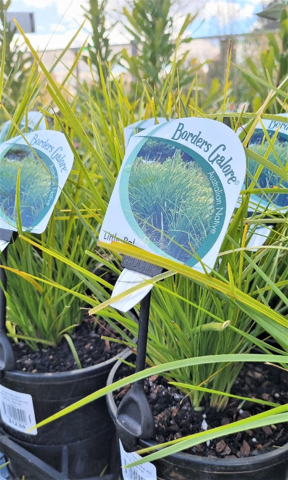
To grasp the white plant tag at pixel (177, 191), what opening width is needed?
0.08 m
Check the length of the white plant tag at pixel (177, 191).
0.15 m
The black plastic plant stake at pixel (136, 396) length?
0.14 m
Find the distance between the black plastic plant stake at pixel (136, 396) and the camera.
0.39 m
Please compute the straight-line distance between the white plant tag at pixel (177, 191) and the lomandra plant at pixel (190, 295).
0.11 m
